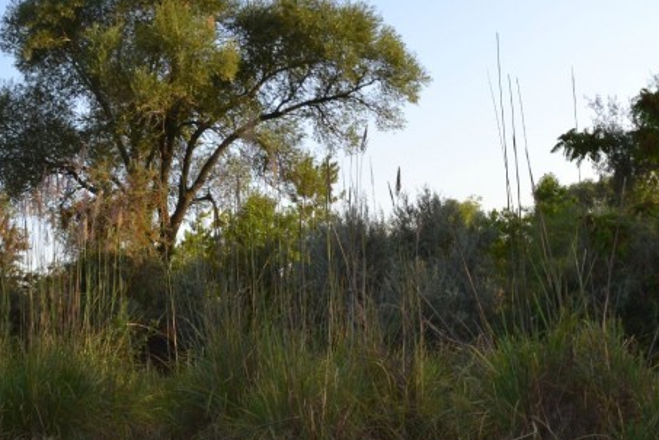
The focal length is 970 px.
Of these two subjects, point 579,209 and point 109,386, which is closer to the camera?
point 109,386

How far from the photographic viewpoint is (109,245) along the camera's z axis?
8473mm

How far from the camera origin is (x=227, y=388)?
5.79 meters

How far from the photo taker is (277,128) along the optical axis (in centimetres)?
2175

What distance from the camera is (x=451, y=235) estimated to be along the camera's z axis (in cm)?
1165

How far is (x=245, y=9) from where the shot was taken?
2232 cm

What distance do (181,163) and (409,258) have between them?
1219 centimetres

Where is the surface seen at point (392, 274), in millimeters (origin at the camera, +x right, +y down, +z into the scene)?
(595, 523, 9434)

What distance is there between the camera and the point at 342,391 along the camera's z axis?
5.14 meters

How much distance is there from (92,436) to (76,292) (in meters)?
1.30

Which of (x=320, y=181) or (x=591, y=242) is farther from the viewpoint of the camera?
(x=591, y=242)

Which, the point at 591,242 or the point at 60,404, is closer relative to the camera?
the point at 60,404

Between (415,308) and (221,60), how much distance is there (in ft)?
48.6

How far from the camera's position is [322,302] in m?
6.31

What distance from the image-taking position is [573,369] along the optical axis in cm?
454

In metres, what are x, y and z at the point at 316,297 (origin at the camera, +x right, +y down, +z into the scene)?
(-0.11, 0.61, 7.64)

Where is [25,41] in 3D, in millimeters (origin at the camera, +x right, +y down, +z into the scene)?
(-6873, -4033, 21441)

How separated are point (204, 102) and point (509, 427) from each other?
16980 mm

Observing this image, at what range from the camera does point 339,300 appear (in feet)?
19.7

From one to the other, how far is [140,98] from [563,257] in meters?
11.7

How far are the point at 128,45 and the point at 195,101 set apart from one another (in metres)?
1.84

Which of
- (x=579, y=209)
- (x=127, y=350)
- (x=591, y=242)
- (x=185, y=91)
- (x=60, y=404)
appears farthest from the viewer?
(x=185, y=91)

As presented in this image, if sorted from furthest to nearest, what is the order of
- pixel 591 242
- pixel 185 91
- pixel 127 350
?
pixel 185 91, pixel 591 242, pixel 127 350
